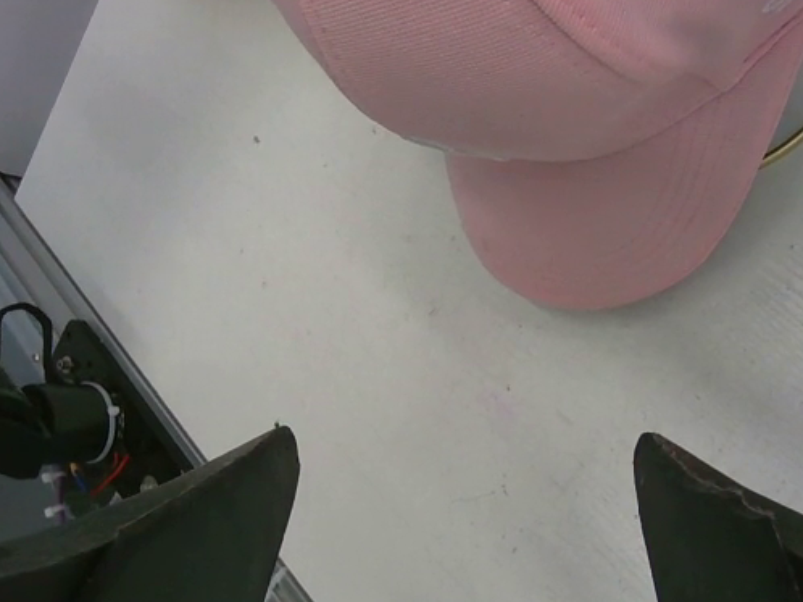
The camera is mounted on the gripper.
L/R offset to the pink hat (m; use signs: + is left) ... -0.035
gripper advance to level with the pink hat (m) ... 0.074
